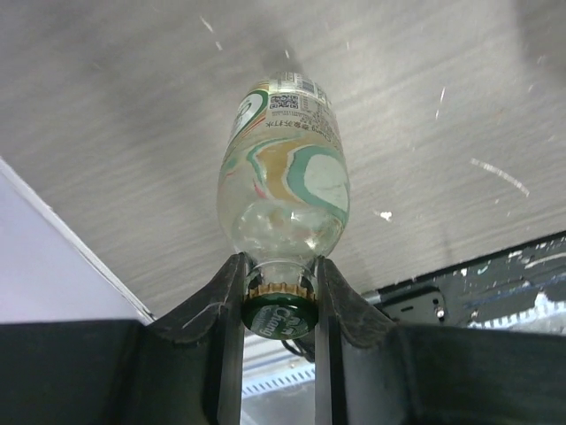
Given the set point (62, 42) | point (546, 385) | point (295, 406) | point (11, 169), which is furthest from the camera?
point (295, 406)

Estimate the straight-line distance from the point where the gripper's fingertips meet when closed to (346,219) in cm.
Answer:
3.7

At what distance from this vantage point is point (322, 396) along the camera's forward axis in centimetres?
7.8

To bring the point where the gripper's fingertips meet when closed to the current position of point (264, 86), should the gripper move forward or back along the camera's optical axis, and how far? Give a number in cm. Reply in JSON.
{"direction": "forward", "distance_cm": 4.9}

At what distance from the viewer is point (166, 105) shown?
31.6cm

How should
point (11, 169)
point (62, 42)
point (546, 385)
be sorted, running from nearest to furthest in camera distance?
point (546, 385) < point (62, 42) < point (11, 169)

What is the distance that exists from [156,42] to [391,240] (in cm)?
30.7

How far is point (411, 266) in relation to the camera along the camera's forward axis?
0.42m

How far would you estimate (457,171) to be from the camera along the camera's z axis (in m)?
0.35

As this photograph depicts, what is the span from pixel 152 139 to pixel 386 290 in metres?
0.32

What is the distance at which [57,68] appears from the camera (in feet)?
0.98

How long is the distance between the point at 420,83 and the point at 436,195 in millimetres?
119

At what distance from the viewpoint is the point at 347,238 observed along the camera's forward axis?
395 mm

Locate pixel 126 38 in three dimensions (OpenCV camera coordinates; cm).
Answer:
(-13.1, -14.7, 28.6)

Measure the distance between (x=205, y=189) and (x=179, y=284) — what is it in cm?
14.7

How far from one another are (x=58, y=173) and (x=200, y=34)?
0.682 ft

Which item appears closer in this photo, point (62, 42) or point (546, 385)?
point (546, 385)

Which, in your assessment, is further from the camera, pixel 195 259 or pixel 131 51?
pixel 195 259

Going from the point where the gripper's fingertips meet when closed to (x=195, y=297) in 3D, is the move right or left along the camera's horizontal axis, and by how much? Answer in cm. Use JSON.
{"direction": "left", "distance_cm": 2.1}

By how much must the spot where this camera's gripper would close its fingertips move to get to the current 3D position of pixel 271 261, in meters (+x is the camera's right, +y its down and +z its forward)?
(-0.002, 0.000, -0.024)

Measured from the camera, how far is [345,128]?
0.33 meters

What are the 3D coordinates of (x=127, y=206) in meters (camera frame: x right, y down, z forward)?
(-0.170, -0.008, 0.377)

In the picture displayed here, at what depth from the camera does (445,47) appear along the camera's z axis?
28.6 centimetres

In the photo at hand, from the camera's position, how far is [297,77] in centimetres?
20.9

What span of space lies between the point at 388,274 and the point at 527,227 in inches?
6.33

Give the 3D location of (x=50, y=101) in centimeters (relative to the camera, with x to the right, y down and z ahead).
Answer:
(-21.5, -10.4, 31.6)
